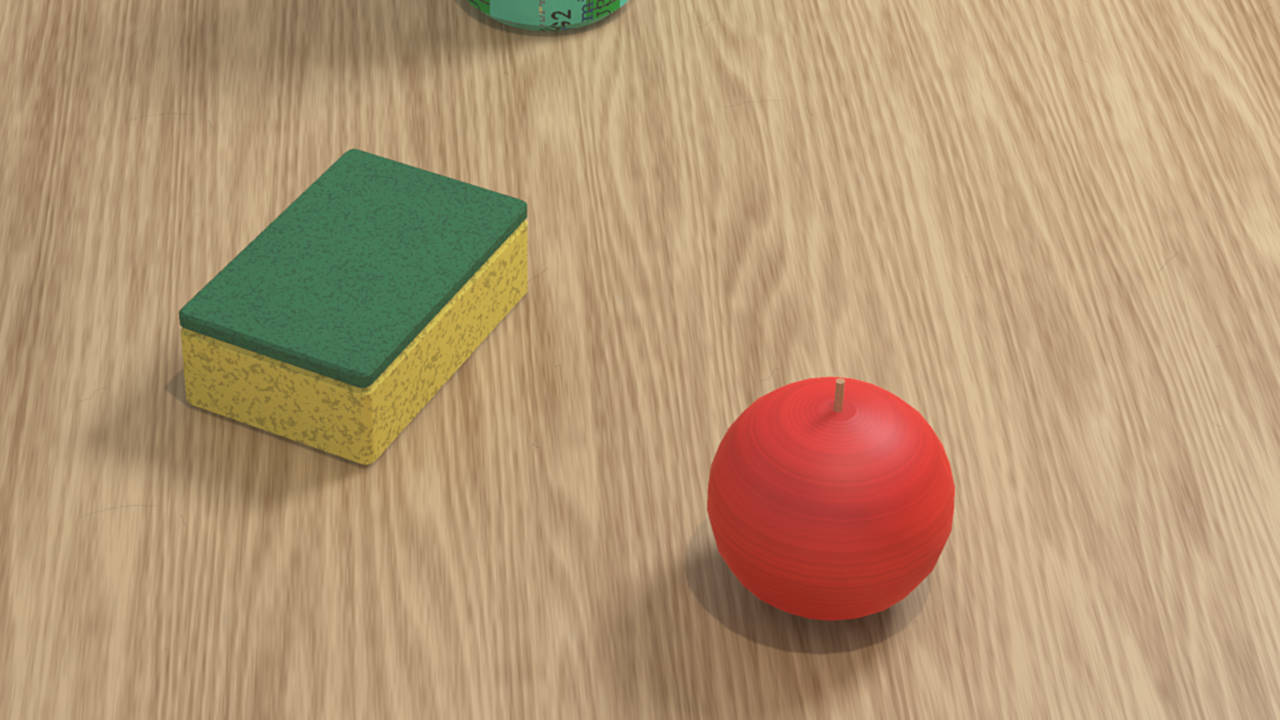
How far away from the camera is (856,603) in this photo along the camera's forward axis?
821mm

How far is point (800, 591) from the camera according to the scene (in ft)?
2.681

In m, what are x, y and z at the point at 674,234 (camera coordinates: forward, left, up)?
(0.997, -0.012, 0.043)

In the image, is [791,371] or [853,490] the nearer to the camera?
[853,490]

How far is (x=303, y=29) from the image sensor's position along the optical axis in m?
1.096

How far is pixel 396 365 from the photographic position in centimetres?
89.0

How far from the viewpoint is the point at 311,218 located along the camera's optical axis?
936 millimetres

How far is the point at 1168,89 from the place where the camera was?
1077 mm

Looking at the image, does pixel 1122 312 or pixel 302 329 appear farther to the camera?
pixel 1122 312

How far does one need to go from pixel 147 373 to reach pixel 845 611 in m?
0.248

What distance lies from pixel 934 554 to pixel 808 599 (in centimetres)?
3.8

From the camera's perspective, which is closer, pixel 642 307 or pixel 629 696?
pixel 629 696

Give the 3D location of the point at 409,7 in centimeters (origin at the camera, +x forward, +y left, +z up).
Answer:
(111.0, 8.7, 13.3)

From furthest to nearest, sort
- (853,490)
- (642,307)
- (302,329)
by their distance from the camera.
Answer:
(642,307) > (302,329) > (853,490)

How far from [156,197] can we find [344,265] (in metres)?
0.120

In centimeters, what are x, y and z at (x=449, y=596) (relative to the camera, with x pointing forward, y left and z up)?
(85.2, 5.5, -6.9)

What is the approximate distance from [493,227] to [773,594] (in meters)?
0.176

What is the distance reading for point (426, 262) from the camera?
91.9 centimetres

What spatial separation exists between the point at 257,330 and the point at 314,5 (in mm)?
253

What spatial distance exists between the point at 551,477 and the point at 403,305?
70 millimetres

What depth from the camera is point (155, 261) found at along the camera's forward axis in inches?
38.51

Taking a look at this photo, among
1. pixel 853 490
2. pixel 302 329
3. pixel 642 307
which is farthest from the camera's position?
pixel 642 307

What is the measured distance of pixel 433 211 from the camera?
3.087ft
